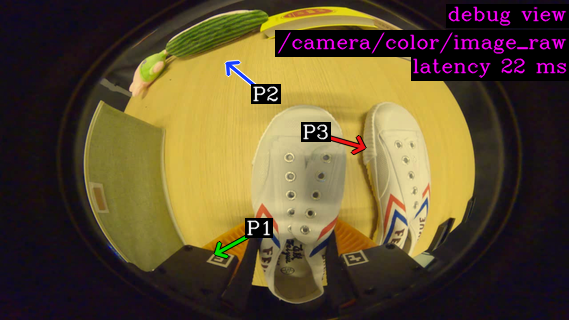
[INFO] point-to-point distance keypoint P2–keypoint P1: 12.7 inches
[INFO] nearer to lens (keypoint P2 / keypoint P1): Keypoint P1
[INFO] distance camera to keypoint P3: 5.4 inches
